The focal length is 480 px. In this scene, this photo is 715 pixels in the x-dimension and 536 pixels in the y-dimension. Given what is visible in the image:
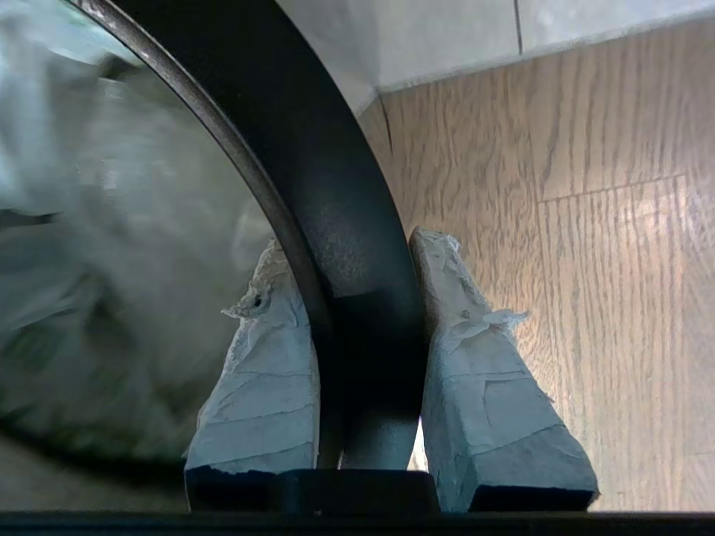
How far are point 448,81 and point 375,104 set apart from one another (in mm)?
73

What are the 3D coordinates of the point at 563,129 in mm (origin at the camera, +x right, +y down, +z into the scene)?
(196, -133, 474)

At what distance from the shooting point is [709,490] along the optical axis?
564 mm

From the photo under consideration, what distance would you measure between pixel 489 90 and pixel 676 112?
17.2 centimetres

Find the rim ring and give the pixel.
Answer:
(326, 187)

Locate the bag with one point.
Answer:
[29,224]

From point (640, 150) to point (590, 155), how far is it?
0.151ft

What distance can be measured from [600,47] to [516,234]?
18.6 cm

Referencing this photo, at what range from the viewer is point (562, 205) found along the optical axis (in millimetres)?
491

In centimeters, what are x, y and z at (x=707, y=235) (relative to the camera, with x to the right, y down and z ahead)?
(34.1, -3.2, 49.2)

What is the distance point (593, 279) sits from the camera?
1.667 ft

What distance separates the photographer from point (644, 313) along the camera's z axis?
20.27 inches

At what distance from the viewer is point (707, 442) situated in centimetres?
54.9

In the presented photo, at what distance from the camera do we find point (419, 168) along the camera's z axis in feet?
1.603

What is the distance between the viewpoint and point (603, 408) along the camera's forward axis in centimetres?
54.3

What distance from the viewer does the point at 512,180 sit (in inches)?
19.17
